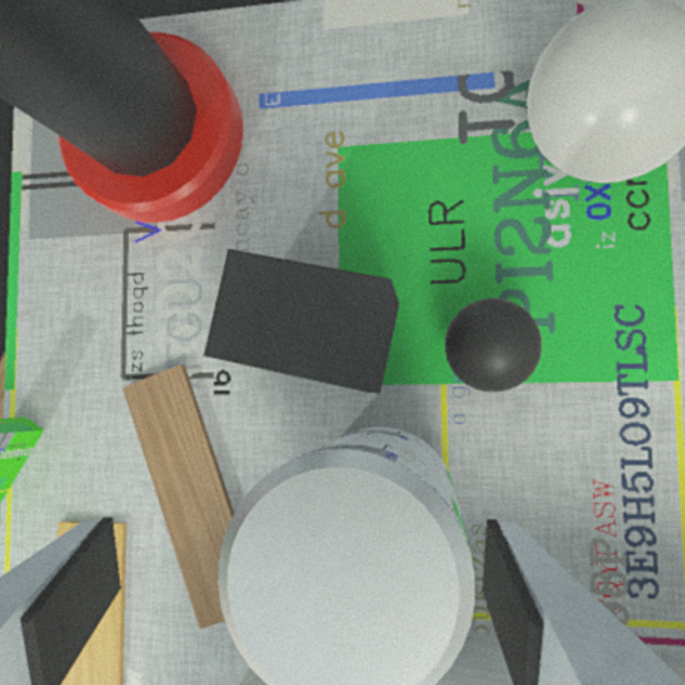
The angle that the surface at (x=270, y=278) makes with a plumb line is 90 deg.
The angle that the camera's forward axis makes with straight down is 11 deg.
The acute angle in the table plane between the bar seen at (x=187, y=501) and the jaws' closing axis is 69 deg.
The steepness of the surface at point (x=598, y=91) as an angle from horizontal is 36 deg.
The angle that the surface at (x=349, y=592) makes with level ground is 0 deg.
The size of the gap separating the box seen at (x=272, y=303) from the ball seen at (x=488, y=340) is 2.4 centimeters.
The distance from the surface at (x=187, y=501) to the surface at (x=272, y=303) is 11.5 centimeters.
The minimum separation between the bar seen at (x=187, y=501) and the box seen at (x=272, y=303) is 3.1 centimeters.
